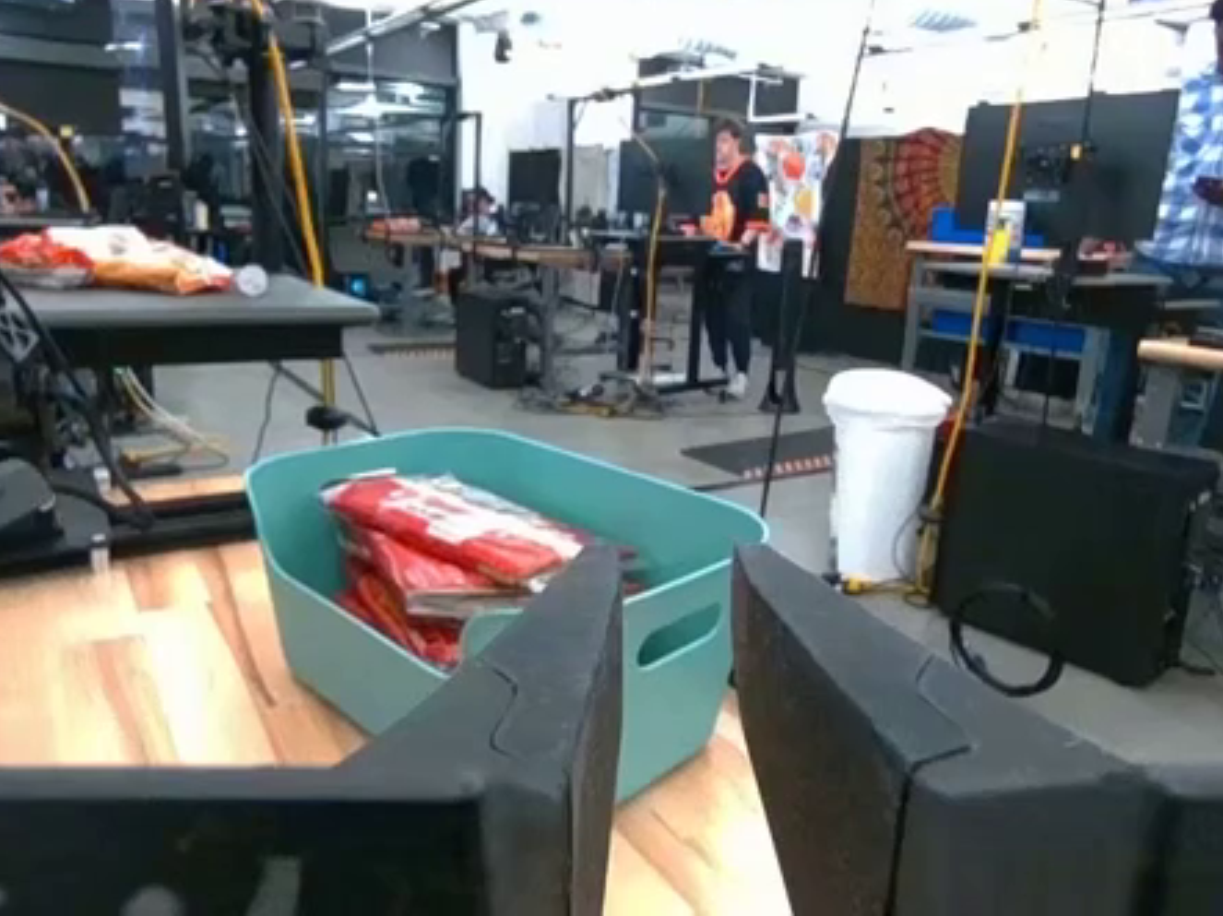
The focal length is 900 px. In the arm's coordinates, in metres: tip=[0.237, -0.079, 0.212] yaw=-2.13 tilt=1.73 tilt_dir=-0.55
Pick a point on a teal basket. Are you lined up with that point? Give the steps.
Teal basket: at (682, 527)
Spot straight below the gripper: below the image
Offset right in the image ≈ 0.042 m
Offset up in the image ≈ 0.391 m
Image right, in the arm's axes = (cos(yaw), sin(yaw)) = (cos(-2.13), sin(-2.13)) = (-0.531, -0.848)
Image up, in the arm's axes = (-sin(yaw), cos(yaw)) = (0.848, -0.531)
Move = offset right × image right + offset up × image up = 0.042 × (-0.531, -0.848) + 0.391 × (0.848, -0.531) = (0.309, -0.243) m
Goal = tip + move = (0.237, -0.079) + (0.309, -0.243) = (0.546, -0.322) m
Length of the move = √(0.309² + (-0.243)²) = 0.393 m
Lined up (within 0.02 m)? 0.393 ≥ 0.02, so no
